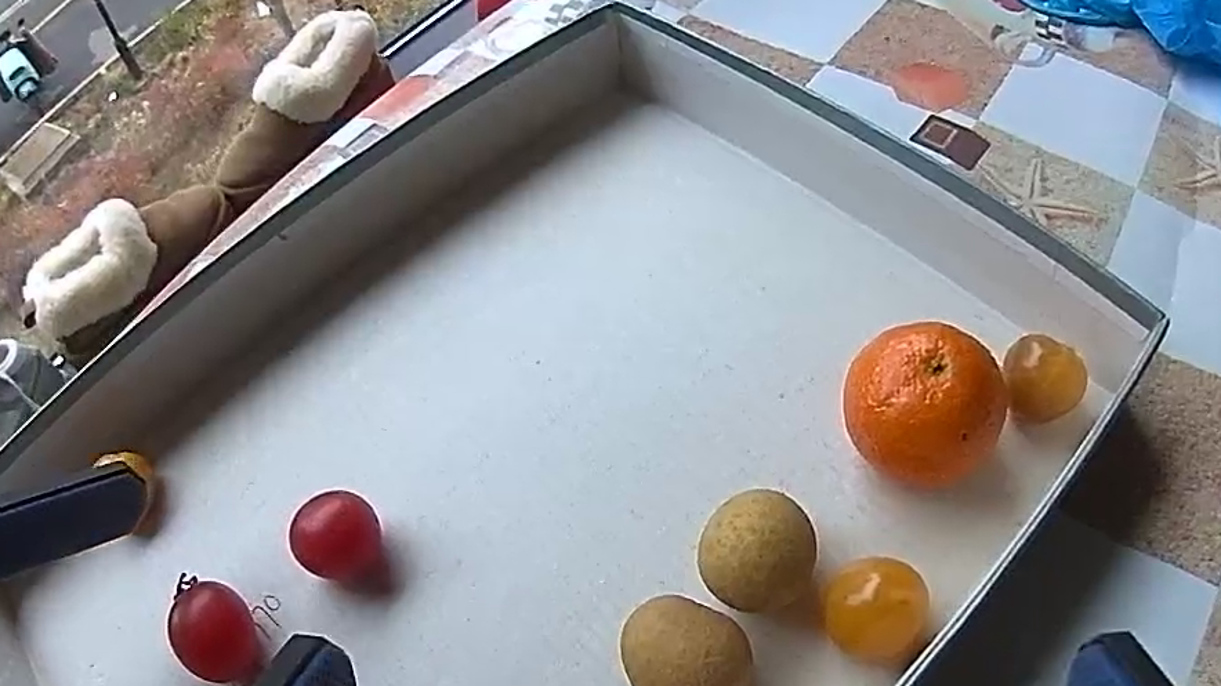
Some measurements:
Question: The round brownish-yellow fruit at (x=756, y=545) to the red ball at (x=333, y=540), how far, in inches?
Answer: Roughly 3.9 in.

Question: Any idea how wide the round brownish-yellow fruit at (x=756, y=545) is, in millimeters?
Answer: 25 mm wide.

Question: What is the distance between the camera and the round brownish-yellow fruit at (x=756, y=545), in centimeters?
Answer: Looks like 17.6 cm.

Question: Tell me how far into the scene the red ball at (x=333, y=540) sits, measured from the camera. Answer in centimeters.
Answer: Estimated at 18.5 cm.

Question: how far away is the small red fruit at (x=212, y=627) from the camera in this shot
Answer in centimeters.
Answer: Its depth is about 17.0 cm.

